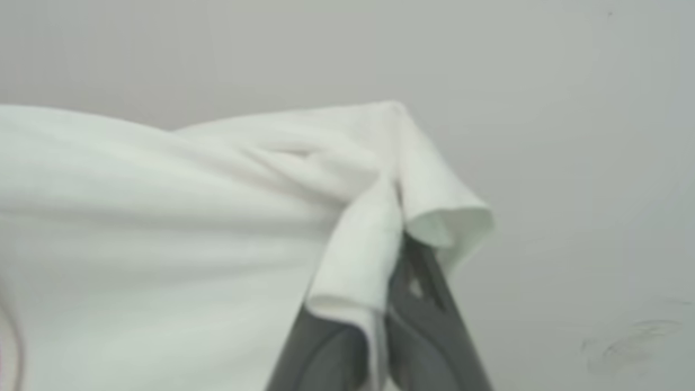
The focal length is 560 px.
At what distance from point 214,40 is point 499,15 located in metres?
0.186

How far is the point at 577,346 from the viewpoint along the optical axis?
0.498 meters

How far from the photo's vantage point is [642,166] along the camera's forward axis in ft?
1.361

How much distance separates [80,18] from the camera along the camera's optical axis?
34.8 centimetres

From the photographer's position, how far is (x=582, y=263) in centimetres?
45.4

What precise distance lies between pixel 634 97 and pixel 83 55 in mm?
378

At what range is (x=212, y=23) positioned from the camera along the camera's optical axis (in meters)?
0.353

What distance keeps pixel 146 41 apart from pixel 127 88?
3.5 centimetres

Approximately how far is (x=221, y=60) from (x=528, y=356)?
37.0cm

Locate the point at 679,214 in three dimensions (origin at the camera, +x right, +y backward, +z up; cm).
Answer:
(27.2, -43.6, -1.5)

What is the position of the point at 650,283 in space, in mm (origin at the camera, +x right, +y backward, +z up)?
(265, -468, -76)

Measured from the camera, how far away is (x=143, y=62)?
14.27 inches

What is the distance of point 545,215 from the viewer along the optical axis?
1.414 feet

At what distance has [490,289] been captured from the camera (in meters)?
0.462

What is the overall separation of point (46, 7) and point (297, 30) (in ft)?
0.506

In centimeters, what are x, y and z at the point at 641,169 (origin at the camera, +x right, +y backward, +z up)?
(22.8, -41.6, 2.1)

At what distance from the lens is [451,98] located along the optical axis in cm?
38.3
